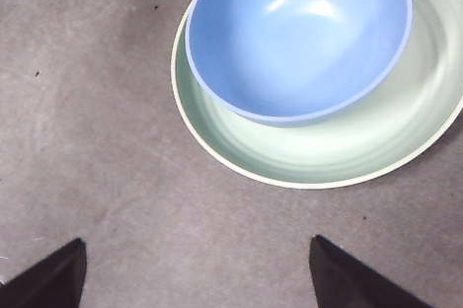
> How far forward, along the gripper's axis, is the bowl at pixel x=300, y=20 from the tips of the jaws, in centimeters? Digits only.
24.6
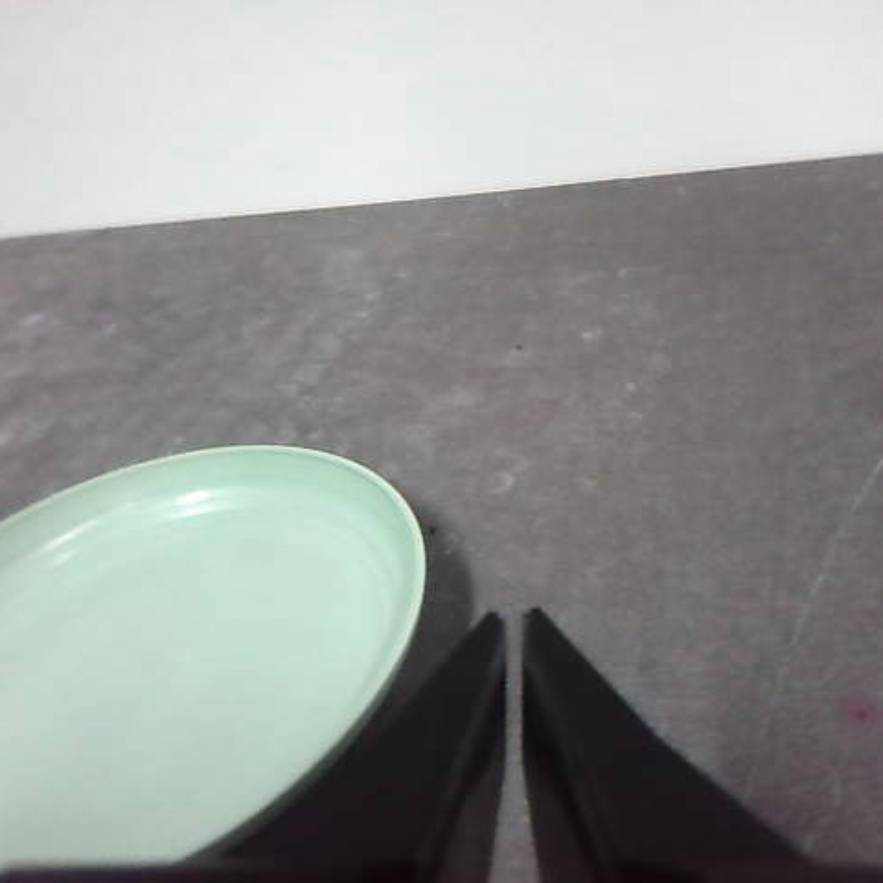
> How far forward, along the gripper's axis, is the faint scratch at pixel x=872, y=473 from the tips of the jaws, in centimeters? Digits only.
19.8
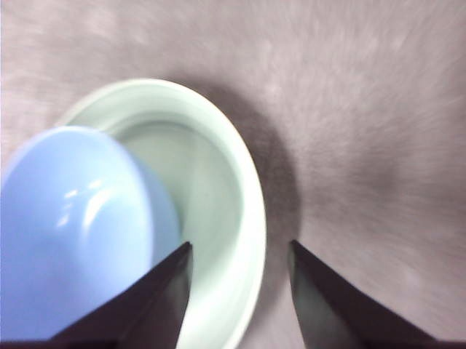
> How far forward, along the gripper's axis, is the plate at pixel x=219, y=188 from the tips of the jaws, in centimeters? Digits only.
7.8
